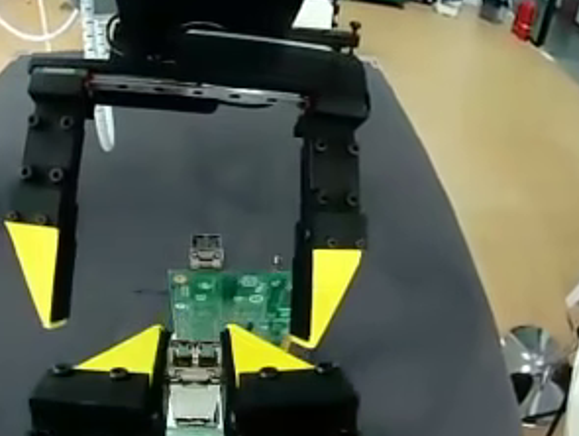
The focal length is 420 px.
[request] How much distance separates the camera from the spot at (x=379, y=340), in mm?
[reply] 337 mm.
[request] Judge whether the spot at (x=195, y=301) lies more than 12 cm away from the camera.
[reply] Yes.
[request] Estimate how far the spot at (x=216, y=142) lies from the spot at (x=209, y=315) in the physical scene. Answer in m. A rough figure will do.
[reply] 0.32 m.
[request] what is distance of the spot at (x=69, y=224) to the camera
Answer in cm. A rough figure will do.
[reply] 13 cm.
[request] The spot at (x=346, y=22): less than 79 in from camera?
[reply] No.
